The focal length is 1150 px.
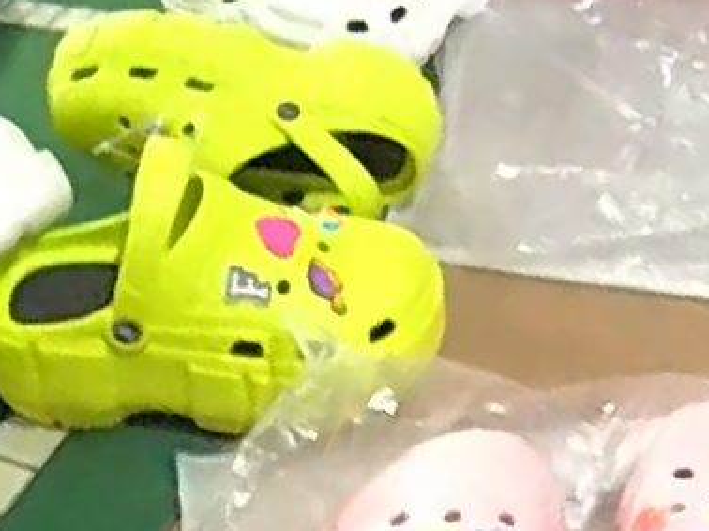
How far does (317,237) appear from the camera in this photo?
24.90 inches

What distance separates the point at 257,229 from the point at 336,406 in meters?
0.11

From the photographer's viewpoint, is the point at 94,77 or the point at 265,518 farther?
the point at 94,77

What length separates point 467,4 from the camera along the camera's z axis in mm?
906

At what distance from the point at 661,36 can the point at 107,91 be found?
16.73 inches

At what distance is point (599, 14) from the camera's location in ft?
2.96

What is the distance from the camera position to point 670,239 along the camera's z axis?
0.69 metres

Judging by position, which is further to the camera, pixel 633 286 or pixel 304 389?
pixel 633 286

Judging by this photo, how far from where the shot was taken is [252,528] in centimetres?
56.0

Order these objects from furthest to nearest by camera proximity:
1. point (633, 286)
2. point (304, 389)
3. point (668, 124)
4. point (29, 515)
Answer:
point (668, 124) → point (633, 286) → point (29, 515) → point (304, 389)

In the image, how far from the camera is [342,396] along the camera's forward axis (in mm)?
555

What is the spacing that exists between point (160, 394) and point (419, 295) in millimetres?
149

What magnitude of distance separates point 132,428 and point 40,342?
7.3 centimetres

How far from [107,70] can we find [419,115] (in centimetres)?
20.0

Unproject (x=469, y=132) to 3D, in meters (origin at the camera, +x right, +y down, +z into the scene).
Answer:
(0.081, -0.094, 0.807)

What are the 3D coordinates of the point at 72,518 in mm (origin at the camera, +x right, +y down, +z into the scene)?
(-143, 127, 599)

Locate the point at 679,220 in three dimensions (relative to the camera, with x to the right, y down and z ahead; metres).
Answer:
(0.197, -0.027, 0.695)

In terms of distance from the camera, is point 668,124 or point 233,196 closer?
point 233,196

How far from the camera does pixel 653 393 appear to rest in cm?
60.3

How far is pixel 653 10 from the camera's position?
891 mm

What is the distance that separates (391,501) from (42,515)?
19.8 centimetres

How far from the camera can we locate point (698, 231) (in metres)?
0.69

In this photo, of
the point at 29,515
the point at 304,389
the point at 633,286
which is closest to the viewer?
the point at 304,389
